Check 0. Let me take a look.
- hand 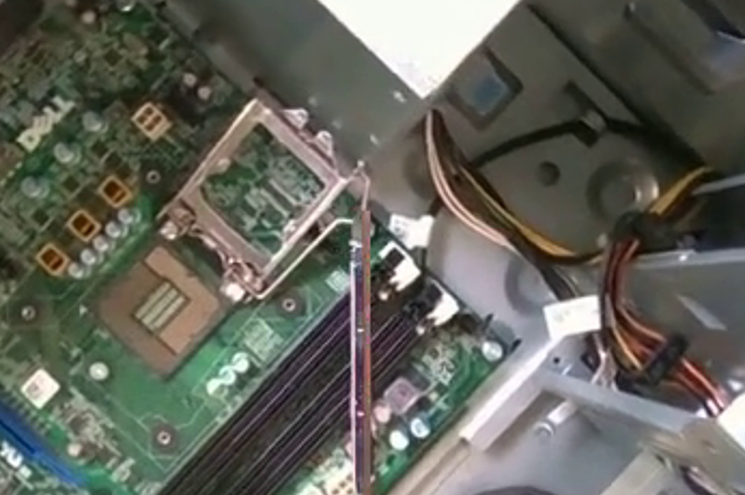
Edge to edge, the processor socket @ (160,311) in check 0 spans 40 mm.
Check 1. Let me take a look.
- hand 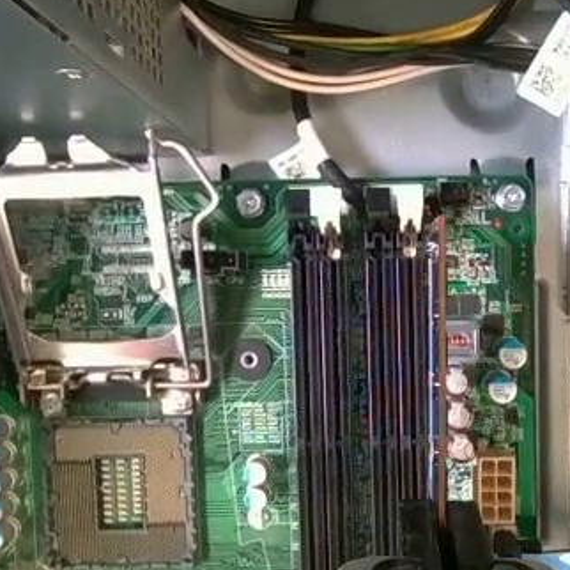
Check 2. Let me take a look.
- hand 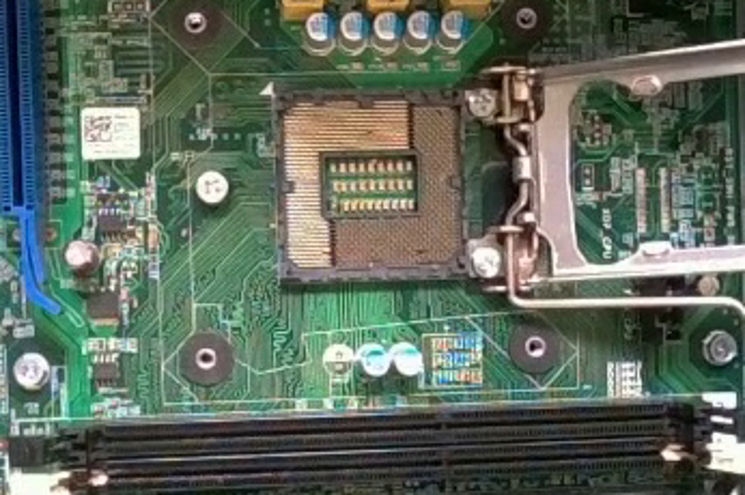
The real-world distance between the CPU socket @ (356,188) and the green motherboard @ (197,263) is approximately 39 mm.
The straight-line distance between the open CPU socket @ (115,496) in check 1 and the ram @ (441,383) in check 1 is 97 mm.
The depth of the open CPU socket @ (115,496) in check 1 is 197 mm.
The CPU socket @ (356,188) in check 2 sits 191 mm from the camera.
